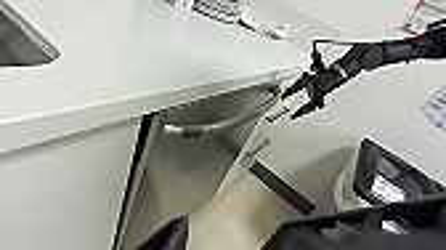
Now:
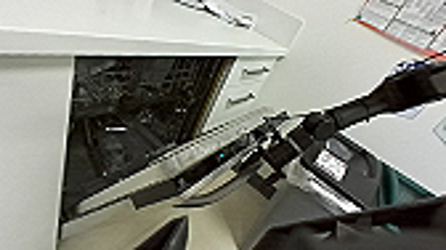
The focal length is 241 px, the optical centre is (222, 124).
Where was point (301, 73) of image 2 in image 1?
hidden
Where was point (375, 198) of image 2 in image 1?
hidden
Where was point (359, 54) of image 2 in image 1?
hidden
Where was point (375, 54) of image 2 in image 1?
hidden
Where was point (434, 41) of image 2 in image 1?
out of view
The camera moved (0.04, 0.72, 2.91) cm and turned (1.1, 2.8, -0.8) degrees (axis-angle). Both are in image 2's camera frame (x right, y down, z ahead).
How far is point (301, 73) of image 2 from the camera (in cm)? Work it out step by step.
Same point in image 1: hidden, so can't triangulate
Depth by eye ≈ 132.5 cm
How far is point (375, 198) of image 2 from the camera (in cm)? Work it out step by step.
Same point in image 1: hidden, so can't triangulate
Depth by eye ≈ 84.5 cm
